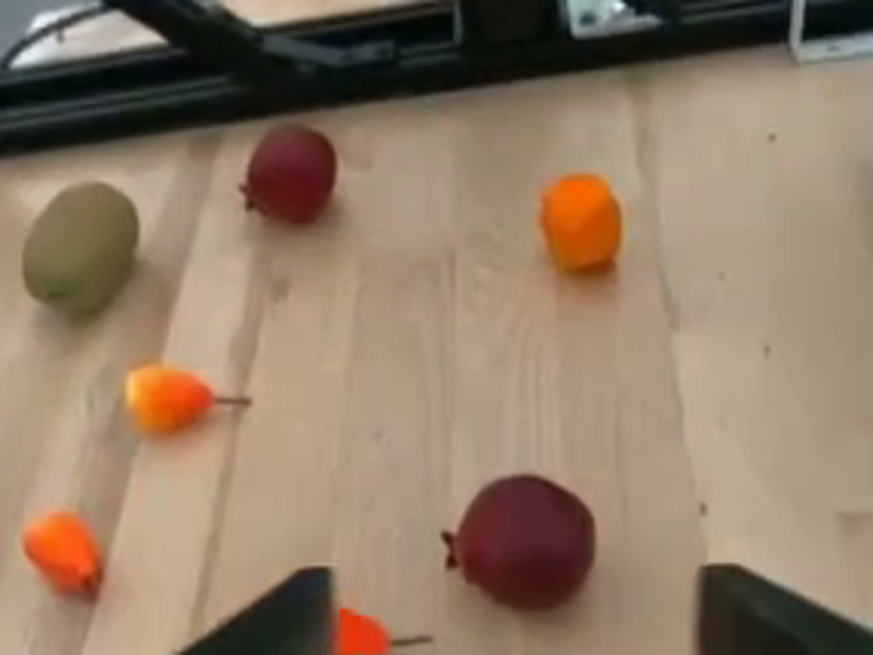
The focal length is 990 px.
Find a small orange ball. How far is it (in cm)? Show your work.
Pixel: (580, 203)
Opposite edges: (580, 175), (580, 270)
Span in the image = 270 − 175 = 95 px
Physical span ≈ 4.2 cm
Depth = focal length × physical span ÷ span in the image = 990 × 4.2 ÷ 95 = 43.8 cm
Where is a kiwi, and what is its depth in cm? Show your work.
Pixel: (84, 237)
Opposite edges: (51, 303), (114, 188)
Span in the image = √((114 − 51)² + (303 − 188)²) = 131 px
Physical span ≈ 6.8 cm
Depth = focal length × physical span ÷ span in the image = 990 × 6.8 ÷ 131 = 51.4 cm
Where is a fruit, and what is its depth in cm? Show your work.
Pixel: (525, 537)
Opposite edges: (472, 499), (580, 584)
Span in the image = √((580 − 472)² + (584 − 499)²) = 137 px
Physical span ≈ 4.6 cm
Depth = focal length × physical span ÷ span in the image = 990 × 4.6 ÷ 137 = 33.2 cm
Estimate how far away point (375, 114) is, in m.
0.567
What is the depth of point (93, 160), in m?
0.593
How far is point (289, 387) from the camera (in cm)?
44.2
